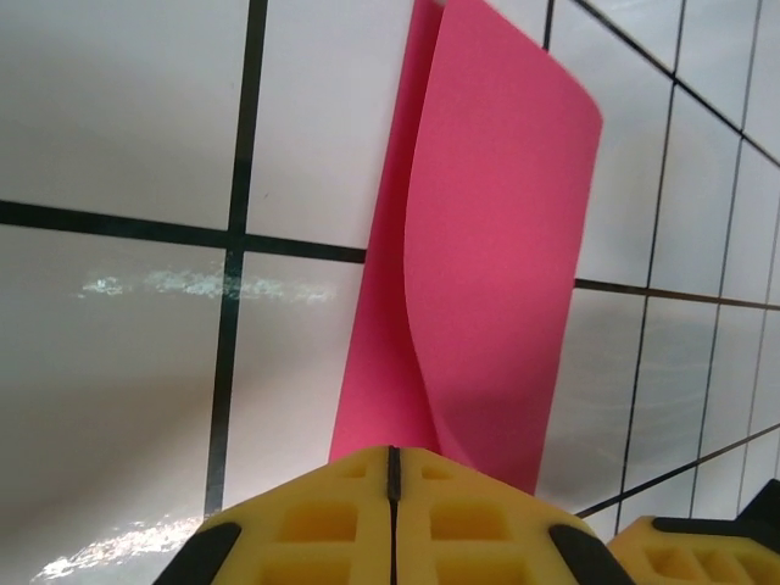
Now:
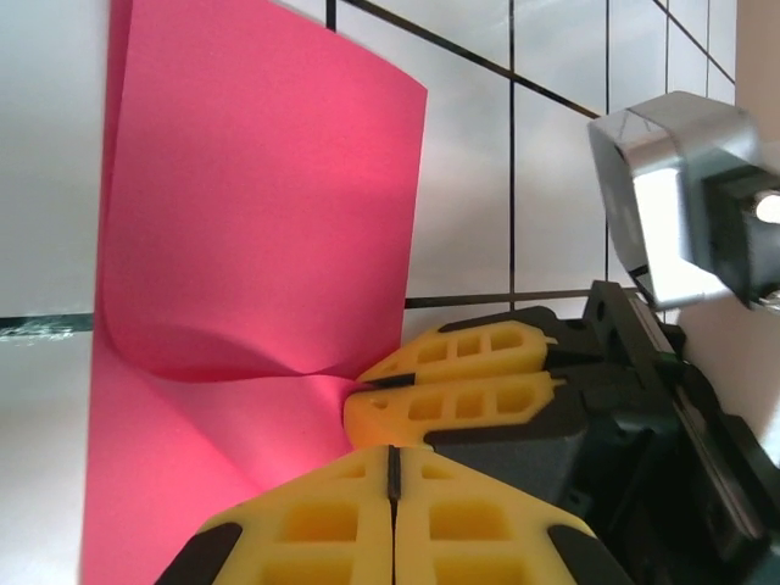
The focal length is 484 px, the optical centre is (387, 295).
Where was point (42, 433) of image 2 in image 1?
[317, 347]
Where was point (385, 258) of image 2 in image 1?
[561, 237]
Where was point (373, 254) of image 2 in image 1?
[554, 231]
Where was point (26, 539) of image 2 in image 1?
[297, 435]
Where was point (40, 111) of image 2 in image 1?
[351, 65]
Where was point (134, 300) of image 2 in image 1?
[389, 242]
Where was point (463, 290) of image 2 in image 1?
[613, 278]
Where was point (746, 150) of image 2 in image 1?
out of view
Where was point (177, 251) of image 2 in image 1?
[422, 204]
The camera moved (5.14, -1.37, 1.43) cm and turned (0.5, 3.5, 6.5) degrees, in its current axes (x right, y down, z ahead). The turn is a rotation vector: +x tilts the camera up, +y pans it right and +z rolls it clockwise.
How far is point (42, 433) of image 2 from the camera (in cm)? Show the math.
Match in image 1: (317, 347)
Lens distortion: small
Without the rotation = (317, 347) rotated by (-0.5, -3.5, -6.5) degrees = (293, 361)
Disparity in x = 293 - 42 = 251 px
Pixels from centre = 293 - 387 = -94 px
Depth = (focal length * move right - pixels from centre * move ahead) / disparity = (484 * 5.14 - (-94) * 1.43) / 251 = (2487.76 - (-134.42)) / 251 = 2622.18 / 251 = 10.4 cm
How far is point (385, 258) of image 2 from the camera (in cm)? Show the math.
Match in image 1: (561, 237)
Lens distortion: small
Without the rotation = (561, 237) rotated by (-0.5, -3.5, -6.5) degrees = (521, 225)
Disparity in x = 521 - 385 = 136 px
Pixels from centre = 521 - 387 = 134 px
Depth = (focal length * move right - pixels from centre * move ahead) / disparity = (484 * 5.14 - 134 * 1.43) / 136 = (2487.76 - 191.62) / 136 = 2296.14 / 136 = 16.9 cm
